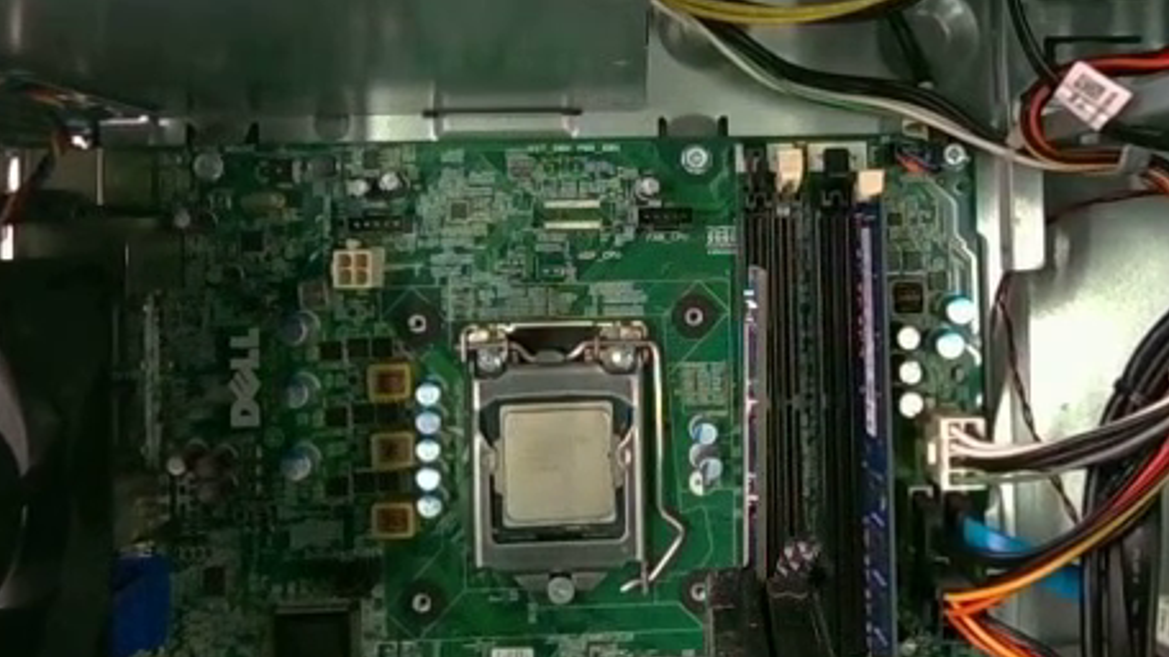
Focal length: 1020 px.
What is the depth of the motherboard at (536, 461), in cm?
27.3
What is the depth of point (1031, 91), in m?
0.261
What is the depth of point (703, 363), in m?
0.279
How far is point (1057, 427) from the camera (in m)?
0.298
